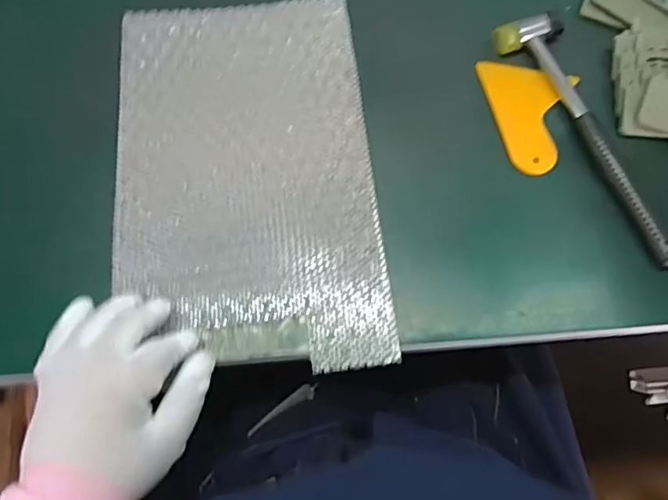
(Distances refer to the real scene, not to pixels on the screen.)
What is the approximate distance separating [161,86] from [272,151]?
0.384ft

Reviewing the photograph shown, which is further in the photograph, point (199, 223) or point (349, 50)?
point (349, 50)

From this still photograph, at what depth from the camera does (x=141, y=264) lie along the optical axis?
16.66 inches

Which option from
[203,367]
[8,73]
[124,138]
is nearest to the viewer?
[203,367]

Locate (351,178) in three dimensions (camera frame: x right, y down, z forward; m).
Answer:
(0.014, -0.058, 0.445)

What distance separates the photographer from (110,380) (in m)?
0.34

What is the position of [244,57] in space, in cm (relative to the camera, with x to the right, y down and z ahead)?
(-8.1, -17.4, 49.2)

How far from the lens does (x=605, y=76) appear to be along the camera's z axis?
1.567 ft

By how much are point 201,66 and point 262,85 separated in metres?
0.06

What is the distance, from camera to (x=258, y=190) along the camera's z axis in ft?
1.47

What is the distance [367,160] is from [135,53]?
0.23 metres

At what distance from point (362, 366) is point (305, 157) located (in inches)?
6.80

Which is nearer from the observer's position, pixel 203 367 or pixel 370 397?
pixel 203 367

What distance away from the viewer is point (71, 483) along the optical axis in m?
0.32

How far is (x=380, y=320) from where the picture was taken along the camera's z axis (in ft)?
1.33

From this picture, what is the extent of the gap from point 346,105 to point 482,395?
27.2 centimetres

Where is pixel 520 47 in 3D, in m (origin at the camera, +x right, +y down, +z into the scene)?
(0.162, -0.176, 0.470)

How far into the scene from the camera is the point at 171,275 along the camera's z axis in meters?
0.42

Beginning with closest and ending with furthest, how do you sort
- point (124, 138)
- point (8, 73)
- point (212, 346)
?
point (212, 346) < point (124, 138) < point (8, 73)

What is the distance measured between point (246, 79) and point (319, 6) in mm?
98

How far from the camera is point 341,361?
0.40 meters

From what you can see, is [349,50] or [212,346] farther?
[349,50]

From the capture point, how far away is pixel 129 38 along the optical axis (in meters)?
0.49
